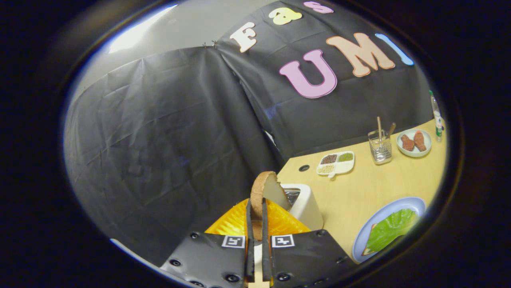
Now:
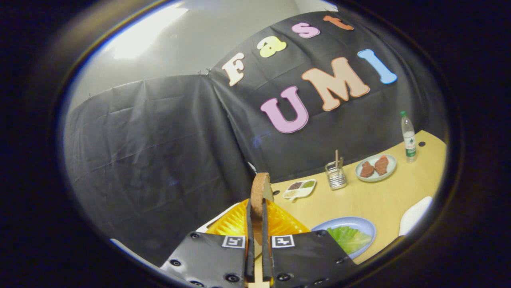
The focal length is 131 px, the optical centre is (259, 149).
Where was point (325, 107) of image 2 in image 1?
[355, 72]
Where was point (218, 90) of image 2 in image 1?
[227, 58]
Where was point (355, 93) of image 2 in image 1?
[383, 65]
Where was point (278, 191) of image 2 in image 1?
[308, 166]
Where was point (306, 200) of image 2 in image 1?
[348, 177]
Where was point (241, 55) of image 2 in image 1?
[251, 24]
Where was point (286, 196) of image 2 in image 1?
[321, 172]
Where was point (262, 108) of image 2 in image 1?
[281, 71]
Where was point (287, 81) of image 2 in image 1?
[309, 45]
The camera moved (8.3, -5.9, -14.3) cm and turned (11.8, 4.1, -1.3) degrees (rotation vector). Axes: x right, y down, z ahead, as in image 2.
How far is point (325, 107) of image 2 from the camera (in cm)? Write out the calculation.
In image 1: (355, 72)
Lens distortion: too large to triangulate
Depth ≈ 71.6 cm
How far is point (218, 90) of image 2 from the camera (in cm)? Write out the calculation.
In image 1: (227, 58)
Lens distortion: too large to triangulate
Depth ≈ 114.1 cm
